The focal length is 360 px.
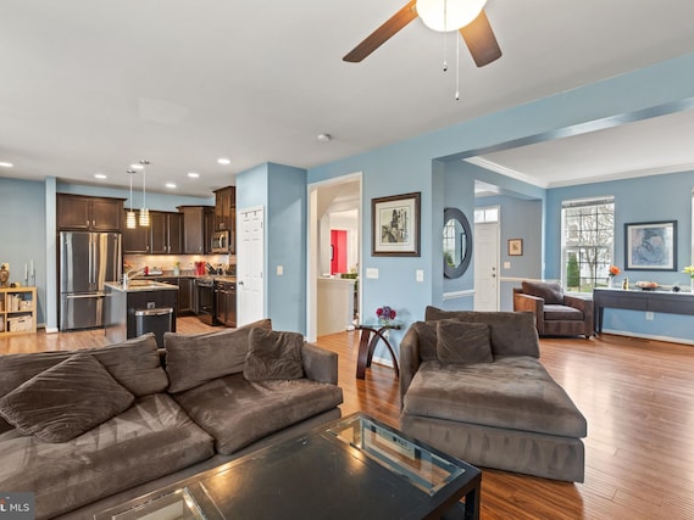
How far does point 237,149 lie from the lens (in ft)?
14.6

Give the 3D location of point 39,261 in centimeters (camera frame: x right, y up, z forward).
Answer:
(-554, -2, 630)

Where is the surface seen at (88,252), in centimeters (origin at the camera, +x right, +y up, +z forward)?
(-455, 13, 618)

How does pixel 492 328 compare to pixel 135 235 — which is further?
pixel 135 235

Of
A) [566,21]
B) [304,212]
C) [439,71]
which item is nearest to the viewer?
[566,21]

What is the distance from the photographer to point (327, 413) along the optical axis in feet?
7.93

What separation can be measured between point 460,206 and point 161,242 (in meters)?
6.23

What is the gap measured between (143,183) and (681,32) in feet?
24.1

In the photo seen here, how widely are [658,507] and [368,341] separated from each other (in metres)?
2.56

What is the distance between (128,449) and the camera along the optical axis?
165cm

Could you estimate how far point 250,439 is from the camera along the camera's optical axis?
197 cm

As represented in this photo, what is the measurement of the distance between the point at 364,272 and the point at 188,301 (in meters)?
4.89

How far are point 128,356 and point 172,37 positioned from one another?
202 cm

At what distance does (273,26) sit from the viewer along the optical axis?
6.81 ft

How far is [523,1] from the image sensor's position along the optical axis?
192cm

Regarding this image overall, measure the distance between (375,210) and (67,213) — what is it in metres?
5.64

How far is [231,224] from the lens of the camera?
6.38 metres

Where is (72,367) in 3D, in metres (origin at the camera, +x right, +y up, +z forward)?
(-1.56, -0.61, 2.00)

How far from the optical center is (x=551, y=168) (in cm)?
577

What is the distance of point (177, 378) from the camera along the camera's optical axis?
237 cm

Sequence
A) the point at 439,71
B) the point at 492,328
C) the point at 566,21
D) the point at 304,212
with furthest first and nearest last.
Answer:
1. the point at 304,212
2. the point at 492,328
3. the point at 439,71
4. the point at 566,21

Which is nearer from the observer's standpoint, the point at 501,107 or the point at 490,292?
the point at 501,107

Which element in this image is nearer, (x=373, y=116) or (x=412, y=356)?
(x=412, y=356)
